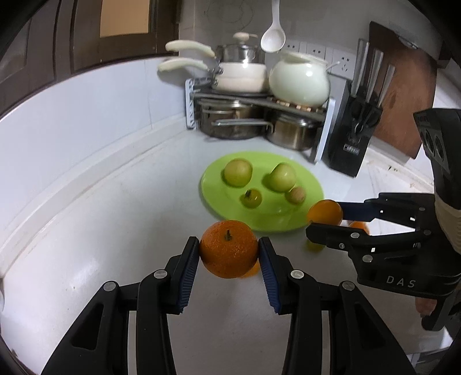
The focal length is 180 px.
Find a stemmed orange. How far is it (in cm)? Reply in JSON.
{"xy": [228, 248], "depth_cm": 10.1}
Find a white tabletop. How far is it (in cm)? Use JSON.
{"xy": [115, 245], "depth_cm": 21.4}
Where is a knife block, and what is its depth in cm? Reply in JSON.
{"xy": [357, 136], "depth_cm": 31.3}
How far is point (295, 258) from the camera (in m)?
0.214
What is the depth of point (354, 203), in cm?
14.2
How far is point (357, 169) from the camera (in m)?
0.351
